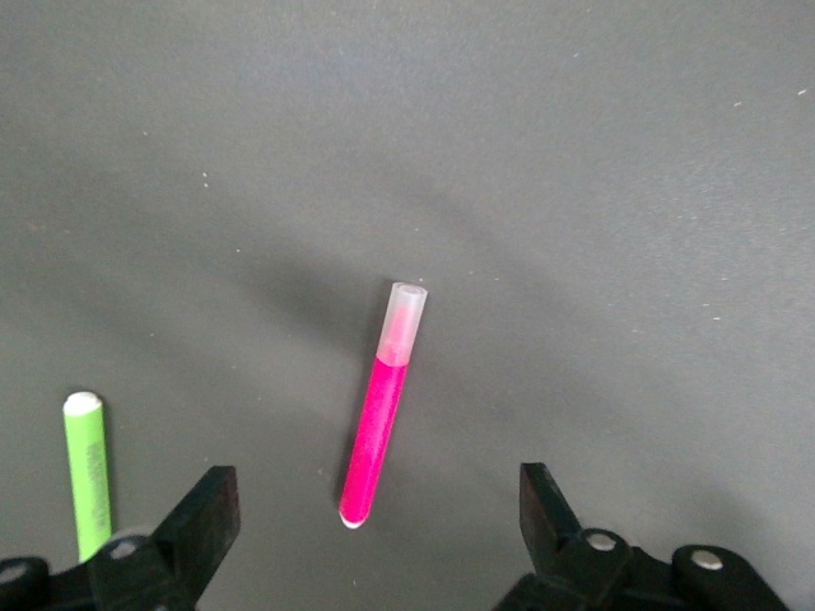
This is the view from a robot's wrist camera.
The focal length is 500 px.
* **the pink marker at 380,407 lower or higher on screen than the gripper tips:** higher
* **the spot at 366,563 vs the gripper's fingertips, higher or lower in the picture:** lower
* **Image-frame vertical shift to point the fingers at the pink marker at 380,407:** up
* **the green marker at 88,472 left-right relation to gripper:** left
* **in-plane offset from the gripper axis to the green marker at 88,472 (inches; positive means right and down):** [-5.8, 0.9]
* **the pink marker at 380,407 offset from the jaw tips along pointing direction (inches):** 2.4
